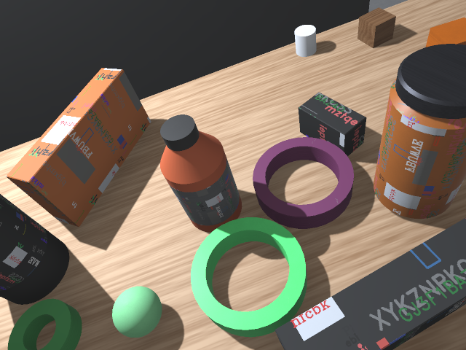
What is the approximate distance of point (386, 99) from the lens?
0.431 m

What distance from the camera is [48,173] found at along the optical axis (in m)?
0.358

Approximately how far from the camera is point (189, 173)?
29.6 centimetres

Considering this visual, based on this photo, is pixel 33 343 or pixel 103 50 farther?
pixel 103 50

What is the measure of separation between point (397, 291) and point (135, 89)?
728 millimetres

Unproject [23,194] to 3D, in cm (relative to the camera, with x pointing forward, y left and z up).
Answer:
(46.5, 28.0, -2.6)

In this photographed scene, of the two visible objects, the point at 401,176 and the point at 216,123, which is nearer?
the point at 401,176

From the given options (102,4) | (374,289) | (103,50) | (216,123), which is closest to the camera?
(374,289)

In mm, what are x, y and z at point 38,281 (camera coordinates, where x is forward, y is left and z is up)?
(347, 195, -107)

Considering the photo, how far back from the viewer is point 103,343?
12.63 inches

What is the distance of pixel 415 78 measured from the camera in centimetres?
24.0

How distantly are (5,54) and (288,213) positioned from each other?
67.2 cm

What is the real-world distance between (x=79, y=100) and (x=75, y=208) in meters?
0.127

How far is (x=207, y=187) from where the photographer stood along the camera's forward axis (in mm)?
309

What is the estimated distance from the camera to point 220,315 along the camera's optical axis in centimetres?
29.0

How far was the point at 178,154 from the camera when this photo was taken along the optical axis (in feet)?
0.959

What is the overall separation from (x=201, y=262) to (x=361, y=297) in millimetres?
141
